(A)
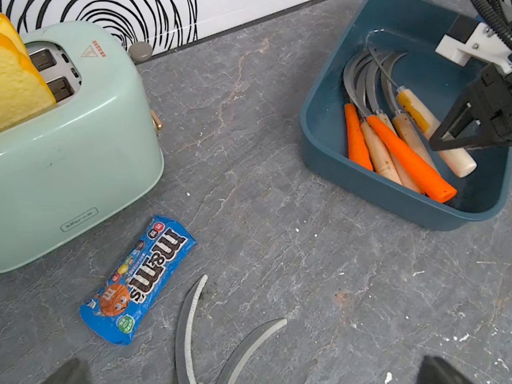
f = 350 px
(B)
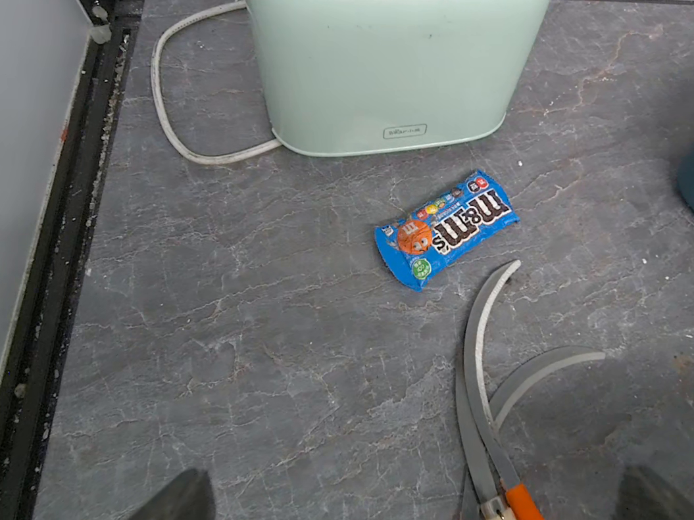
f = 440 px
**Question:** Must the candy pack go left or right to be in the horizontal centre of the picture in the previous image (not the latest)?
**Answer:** right

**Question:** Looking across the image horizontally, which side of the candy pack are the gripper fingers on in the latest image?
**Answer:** left

